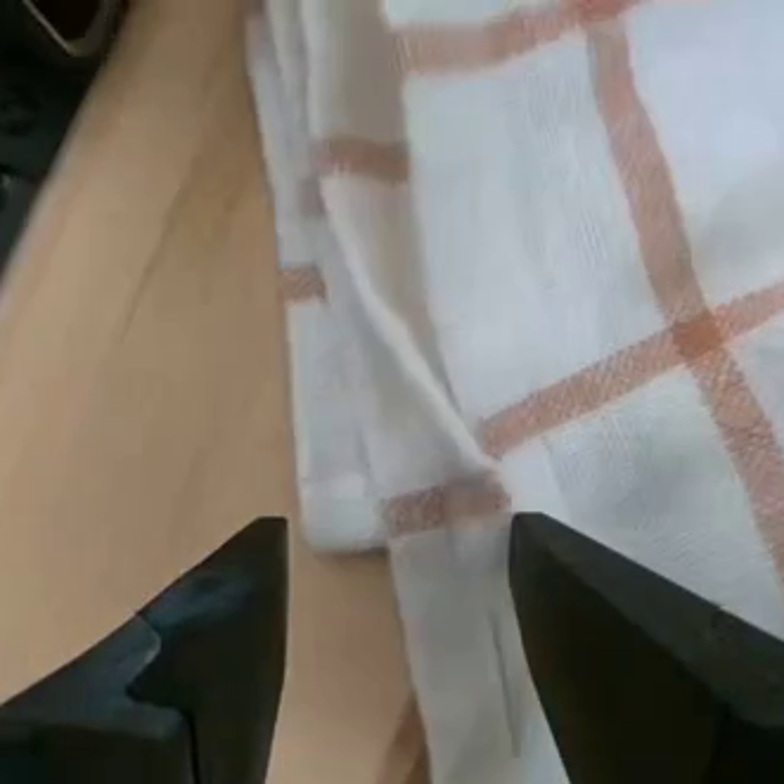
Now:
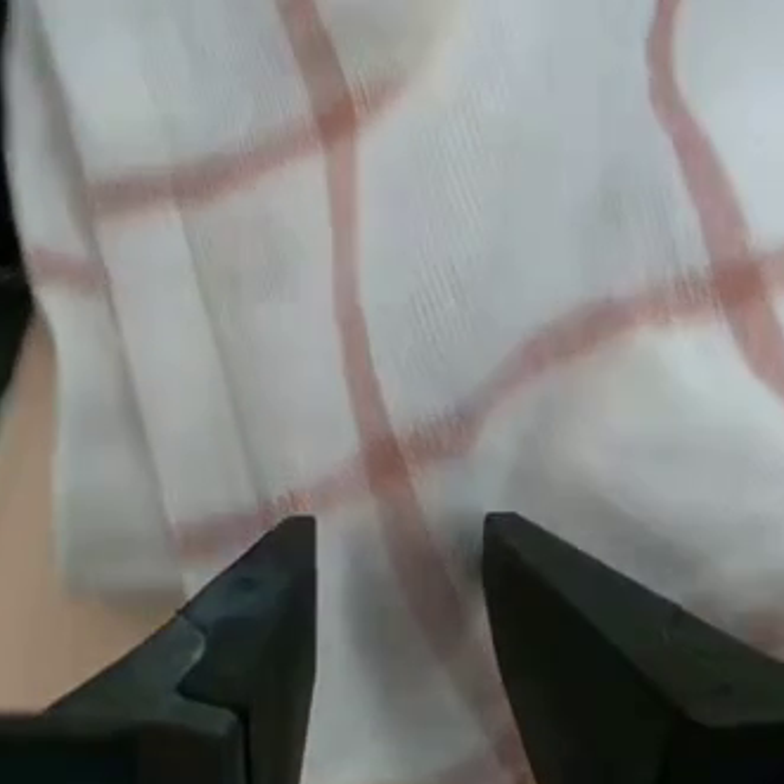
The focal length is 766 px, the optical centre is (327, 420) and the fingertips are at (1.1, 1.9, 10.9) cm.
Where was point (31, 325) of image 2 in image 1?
[89, 104]
